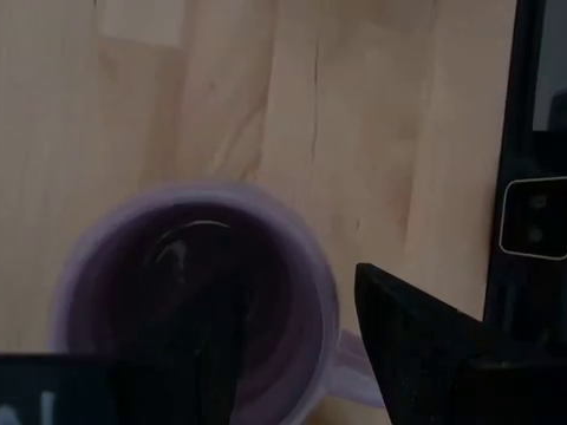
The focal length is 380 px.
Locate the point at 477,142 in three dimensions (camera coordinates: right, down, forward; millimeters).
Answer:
(123, -45, 246)

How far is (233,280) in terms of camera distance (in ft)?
0.301

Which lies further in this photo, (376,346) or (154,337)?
(376,346)

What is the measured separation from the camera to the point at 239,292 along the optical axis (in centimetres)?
9.0

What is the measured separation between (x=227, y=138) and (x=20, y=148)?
10.6 cm

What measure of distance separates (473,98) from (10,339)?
299 mm

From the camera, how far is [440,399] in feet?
0.212

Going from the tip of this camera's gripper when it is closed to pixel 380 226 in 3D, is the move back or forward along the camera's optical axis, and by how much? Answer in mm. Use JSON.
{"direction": "forward", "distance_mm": 122}

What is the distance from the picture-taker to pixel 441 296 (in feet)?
0.788

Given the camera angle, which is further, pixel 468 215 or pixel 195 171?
pixel 468 215

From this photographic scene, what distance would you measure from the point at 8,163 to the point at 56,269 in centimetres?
5.9

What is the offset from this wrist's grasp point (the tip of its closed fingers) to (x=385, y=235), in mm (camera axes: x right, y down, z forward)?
(55, -6, 123)

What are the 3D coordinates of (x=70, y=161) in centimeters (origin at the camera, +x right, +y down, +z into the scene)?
(-11.2, -2.7, 19.6)

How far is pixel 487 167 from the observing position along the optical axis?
0.247 metres

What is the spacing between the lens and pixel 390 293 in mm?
83

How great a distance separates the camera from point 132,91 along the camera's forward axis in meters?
0.203

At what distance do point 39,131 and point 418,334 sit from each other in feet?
0.673

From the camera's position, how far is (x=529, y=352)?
0.063m

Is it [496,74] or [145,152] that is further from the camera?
[496,74]

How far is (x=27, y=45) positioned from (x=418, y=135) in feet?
0.731

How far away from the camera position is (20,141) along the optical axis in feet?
0.627

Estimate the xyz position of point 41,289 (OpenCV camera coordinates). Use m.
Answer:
(-0.125, 0.040, 0.193)

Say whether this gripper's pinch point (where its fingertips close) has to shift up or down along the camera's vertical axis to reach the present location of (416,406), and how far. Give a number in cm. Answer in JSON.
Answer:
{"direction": "down", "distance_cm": 1.7}

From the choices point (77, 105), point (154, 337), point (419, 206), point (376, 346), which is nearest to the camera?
point (154, 337)

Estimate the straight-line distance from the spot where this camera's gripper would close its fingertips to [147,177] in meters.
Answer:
0.130

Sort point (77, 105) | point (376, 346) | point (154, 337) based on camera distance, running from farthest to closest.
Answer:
point (77, 105) → point (376, 346) → point (154, 337)

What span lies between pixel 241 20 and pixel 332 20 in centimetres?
5.4
